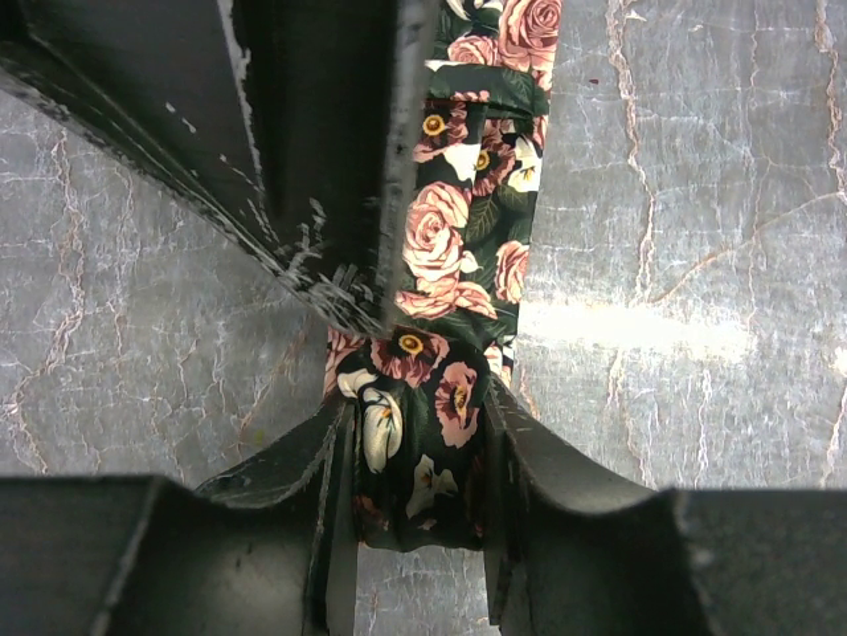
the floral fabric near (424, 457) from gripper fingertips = 3.0 cm
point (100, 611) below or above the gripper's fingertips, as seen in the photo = below
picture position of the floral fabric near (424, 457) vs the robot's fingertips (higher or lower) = lower
